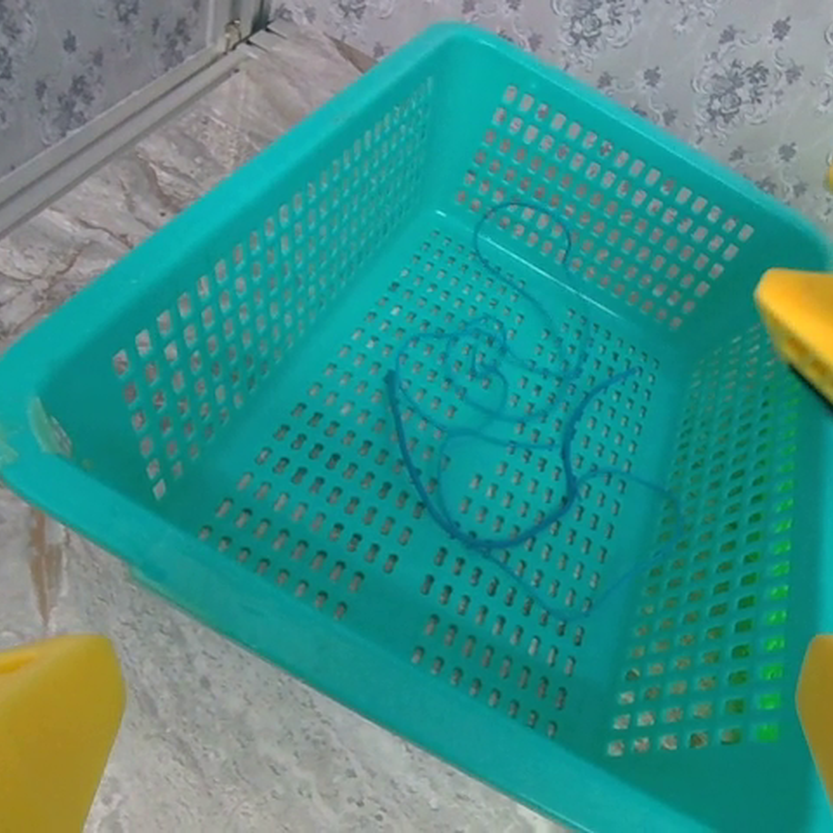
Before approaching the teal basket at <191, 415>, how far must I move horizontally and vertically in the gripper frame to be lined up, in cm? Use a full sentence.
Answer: To center the teal basket at <191, 415> on the tool axis, the gripper moves 10.3 cm left and 4.1 cm down.
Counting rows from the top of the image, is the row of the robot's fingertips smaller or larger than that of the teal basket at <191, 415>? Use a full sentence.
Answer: The row number is larger for the robot's fingertips.
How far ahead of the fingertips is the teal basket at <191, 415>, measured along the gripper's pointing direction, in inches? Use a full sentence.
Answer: Measured along the approach axis, the fingertips are short of the teal basket at <191, 415> by 6.6 in.
